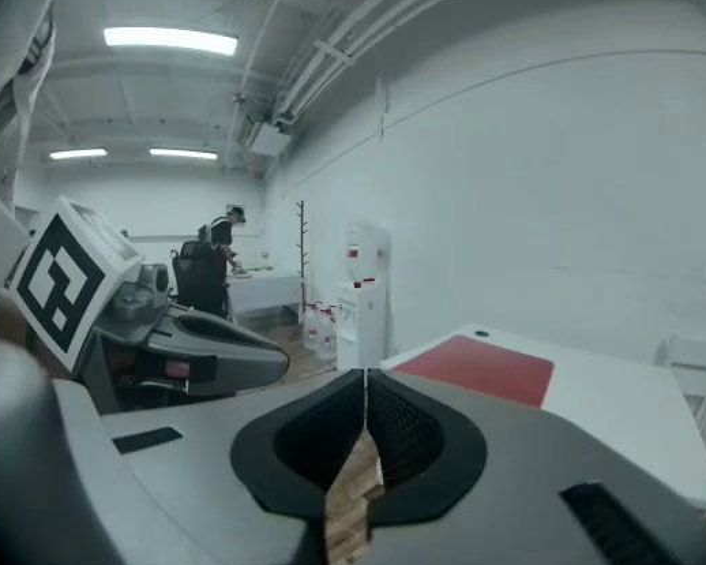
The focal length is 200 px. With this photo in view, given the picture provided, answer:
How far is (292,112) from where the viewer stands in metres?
1.970

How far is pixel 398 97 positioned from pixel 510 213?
131.2cm

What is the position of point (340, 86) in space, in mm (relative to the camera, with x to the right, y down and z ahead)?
(-213, -2366, 1897)

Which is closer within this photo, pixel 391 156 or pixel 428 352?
pixel 428 352

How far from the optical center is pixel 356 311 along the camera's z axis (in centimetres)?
147.5

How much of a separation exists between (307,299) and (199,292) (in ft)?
4.428

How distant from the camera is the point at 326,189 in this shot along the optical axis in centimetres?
226.3

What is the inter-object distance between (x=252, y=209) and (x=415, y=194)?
460.4 centimetres

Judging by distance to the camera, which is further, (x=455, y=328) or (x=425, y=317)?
(x=425, y=317)

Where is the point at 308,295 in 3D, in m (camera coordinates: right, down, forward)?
(-0.615, 0.182, 2.856)

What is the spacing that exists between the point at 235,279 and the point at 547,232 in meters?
2.941

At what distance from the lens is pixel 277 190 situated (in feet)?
12.513

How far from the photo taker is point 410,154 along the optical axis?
1274 mm

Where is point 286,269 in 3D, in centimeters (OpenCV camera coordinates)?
(-116.5, -21.8, 357.2)

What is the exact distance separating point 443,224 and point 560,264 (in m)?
0.678

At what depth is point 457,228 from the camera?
1.079 metres

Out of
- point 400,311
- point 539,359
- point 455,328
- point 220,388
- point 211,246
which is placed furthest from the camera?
point 211,246

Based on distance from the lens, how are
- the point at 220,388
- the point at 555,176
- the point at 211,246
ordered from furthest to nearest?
the point at 211,246
the point at 555,176
the point at 220,388

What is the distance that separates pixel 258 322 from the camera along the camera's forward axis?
3202 mm

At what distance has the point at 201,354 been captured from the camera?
11.3 centimetres

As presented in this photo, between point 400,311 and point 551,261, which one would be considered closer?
point 551,261

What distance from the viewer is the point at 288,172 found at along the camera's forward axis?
10.799 feet

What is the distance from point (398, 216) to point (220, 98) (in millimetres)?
3310
